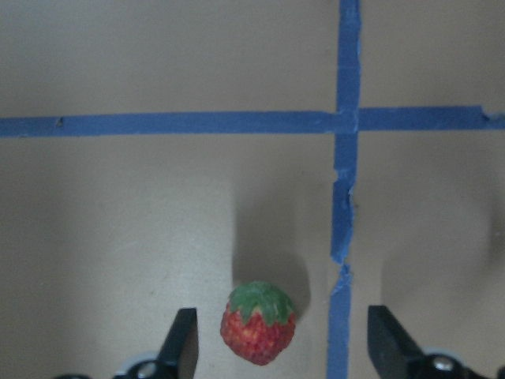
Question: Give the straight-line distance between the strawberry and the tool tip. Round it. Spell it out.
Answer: Two centimetres

